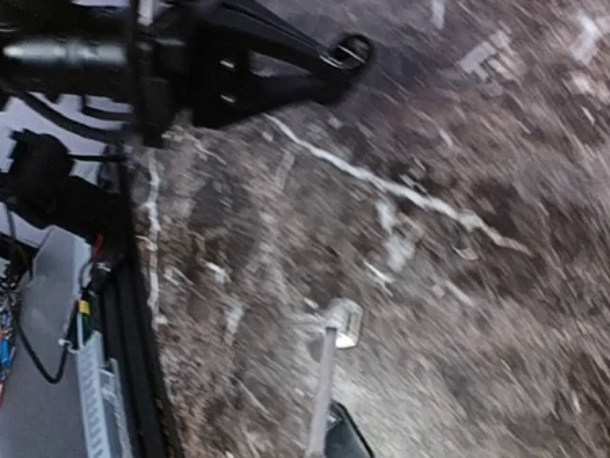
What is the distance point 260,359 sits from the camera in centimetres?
26.9

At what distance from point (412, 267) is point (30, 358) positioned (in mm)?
556

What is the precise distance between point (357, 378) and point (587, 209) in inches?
5.39

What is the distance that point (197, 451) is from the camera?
270 millimetres

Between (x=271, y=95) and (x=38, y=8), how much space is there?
5.25 inches

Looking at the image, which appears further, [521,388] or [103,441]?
[103,441]

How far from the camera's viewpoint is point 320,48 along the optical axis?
22.1 cm

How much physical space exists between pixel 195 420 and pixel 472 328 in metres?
0.191

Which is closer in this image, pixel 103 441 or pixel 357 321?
pixel 357 321

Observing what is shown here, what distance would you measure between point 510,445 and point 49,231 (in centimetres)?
74.9

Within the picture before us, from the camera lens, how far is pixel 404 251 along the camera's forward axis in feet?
0.777

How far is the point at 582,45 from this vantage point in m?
0.214

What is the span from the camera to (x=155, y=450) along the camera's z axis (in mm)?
298

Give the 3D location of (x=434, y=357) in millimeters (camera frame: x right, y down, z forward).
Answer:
(59, 58, 200)

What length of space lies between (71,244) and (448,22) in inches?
21.32

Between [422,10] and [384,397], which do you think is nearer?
[384,397]

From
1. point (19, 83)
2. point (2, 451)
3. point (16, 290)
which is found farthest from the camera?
point (16, 290)

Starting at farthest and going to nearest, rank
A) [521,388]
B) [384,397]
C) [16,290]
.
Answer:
1. [16,290]
2. [384,397]
3. [521,388]

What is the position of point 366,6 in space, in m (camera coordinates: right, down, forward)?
(0.052, -0.191, 0.365)

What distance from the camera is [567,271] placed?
17.6cm

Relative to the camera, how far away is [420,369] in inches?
7.95

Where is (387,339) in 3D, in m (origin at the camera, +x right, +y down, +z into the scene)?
(0.040, 0.054, 0.220)

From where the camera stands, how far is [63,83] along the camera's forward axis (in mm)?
228
